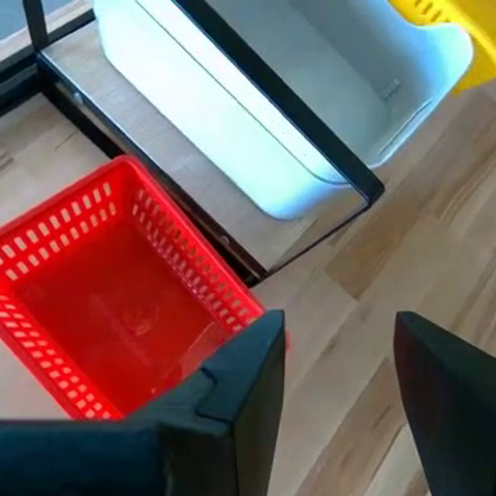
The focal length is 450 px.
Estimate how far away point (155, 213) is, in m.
0.284
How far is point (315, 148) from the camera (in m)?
0.173
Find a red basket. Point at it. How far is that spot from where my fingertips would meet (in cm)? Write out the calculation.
Where the fingertips would meet: pixel (348, 333), depth ≈ 11.0 cm
Red basket: pixel (95, 301), depth ≈ 29.2 cm
Ahead = object depth − fingertip depth = 29.2 − 11.0 = 18.2 cm
Right of the fingertips ≈ -14.7 cm
Down from the fingertips ≈ 1.1 cm
Straight-line distance = √(ahead² + right² + down²) = √(18.2² + (-14.7)² + 1.1²) = 23.4 cm
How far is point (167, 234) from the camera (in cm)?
29.0
